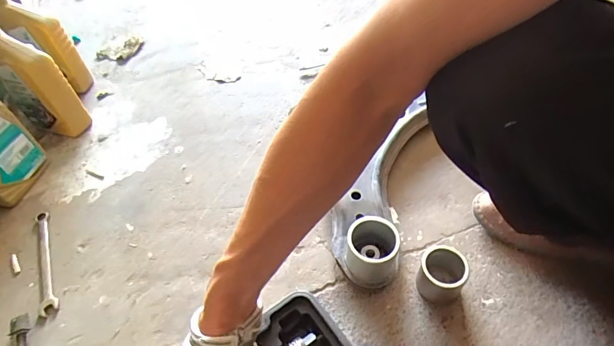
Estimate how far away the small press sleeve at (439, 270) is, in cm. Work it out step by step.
Edge pixels: (442, 244), (442, 304)
Real span across the line of sight ≈ 7.7 cm
Span in the image = 304 - 244 = 60 px
Focal length ≈ 380 px
Depth = focal length * real span / span in the image = 380 * 7.7 / 60 = 48.8 cm
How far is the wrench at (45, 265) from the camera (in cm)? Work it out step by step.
Edge pixels: (45, 211), (48, 316)
Real span across the line of sight ≈ 15.9 cm
Span in the image = sqrt((48 - 45)^2 + (316 - 211)^2) = 105 px
Depth = focal length * real span / span in the image = 380 * 15.9 / 105 = 57.5 cm
